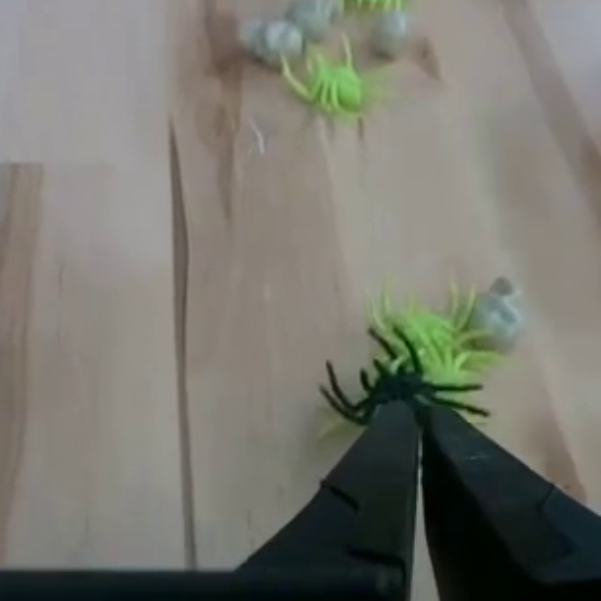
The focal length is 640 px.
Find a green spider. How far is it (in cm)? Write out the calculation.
Location: (336, 91)
Opposite edges: (299, 95), (358, 74)
Size in pixels = √((358 - 299)² + (95 - 74)²) = 63 px
Real size ≈ 2.1 cm
Distance = focal length · real size / size in pixels = 640 · 2.1 / 63 = 21.3 cm
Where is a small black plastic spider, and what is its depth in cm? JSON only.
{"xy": [401, 385], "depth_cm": 14.7}
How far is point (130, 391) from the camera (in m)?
0.141
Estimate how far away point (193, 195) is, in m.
0.171
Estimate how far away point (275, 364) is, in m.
0.149
